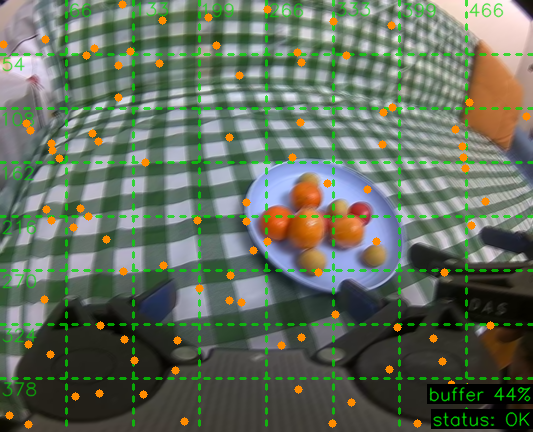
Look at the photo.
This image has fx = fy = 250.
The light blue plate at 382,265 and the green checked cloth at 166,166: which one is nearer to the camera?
The light blue plate is closer.
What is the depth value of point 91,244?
The depth is 0.239 m.
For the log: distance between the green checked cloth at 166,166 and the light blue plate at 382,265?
~0.322 m
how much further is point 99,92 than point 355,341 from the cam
That's about 0.361 m.
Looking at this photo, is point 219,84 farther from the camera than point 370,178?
Yes
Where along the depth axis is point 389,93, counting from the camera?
0.627 m, roughly.
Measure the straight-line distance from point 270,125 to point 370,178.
It comes to 0.202 m.
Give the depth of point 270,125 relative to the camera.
Looks like 0.429 m.
